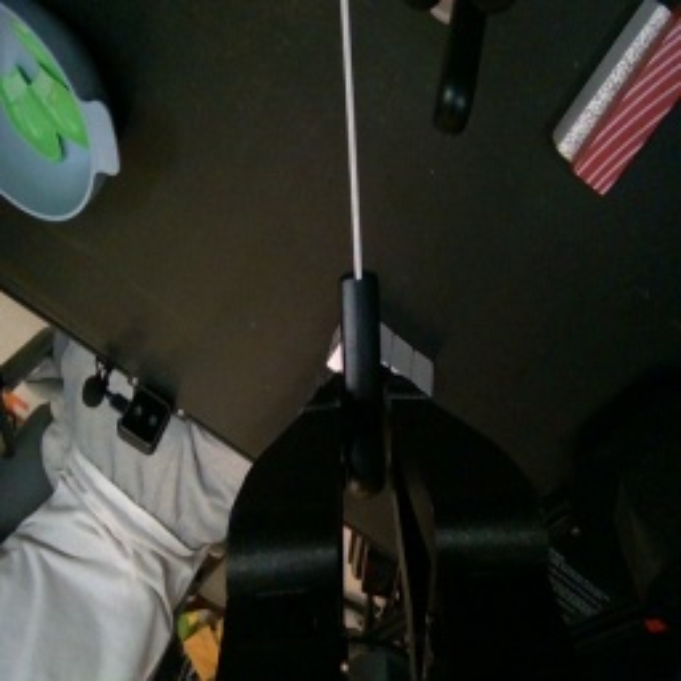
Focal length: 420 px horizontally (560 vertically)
Q: Pick the nearer of point column 599, row 206 and point column 195, row 270.
A: point column 599, row 206
Q: How far is point column 544, row 195 from where the picture was taken, in m?
A: 0.299
Q: What's the depth of point column 328, row 83 in this frame, in m?
A: 0.293
Q: How far does the camera sit from point column 410, row 160, in m?
A: 0.307
Q: Let me know whether point column 325, row 634 is farther from the camera than 0.03 m.
A: Yes
Q: how far away is point column 522, row 283 from the camera in this shot
Give it in m.
A: 0.334
Q: What's the length of the vector from point column 195, row 270 to point column 599, row 206, in m?
A: 0.337
